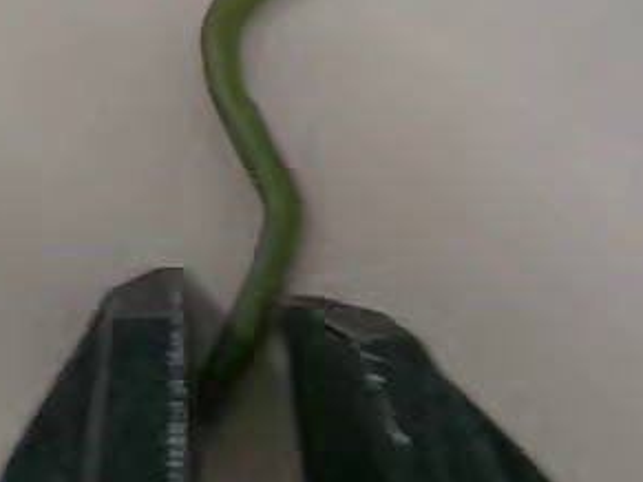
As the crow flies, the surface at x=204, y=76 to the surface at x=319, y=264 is 3.0 cm.
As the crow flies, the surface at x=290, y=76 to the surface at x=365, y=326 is 4.8 cm.
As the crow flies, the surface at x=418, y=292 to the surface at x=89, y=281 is 4.3 cm.
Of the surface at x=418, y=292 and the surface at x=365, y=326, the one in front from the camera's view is the surface at x=365, y=326.
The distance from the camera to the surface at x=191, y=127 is 11.5 cm.
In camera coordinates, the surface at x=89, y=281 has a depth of 10.6 cm.
